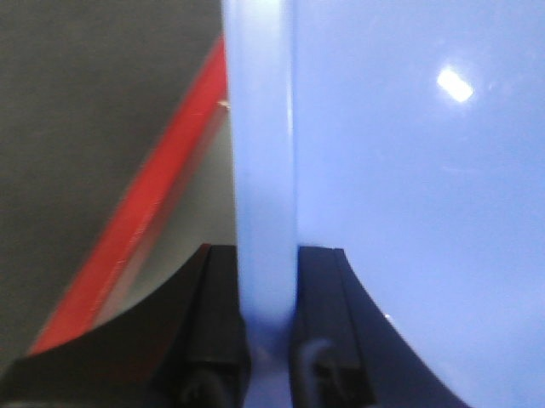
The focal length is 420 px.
Quick one: depth of the blue tray at (409, 170) (cm)? Round it. 17
Depth-wise, how much farther is pixel (95, 302) than pixel (349, 96) (cm)? Round it. 10
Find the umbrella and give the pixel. Not in the image.
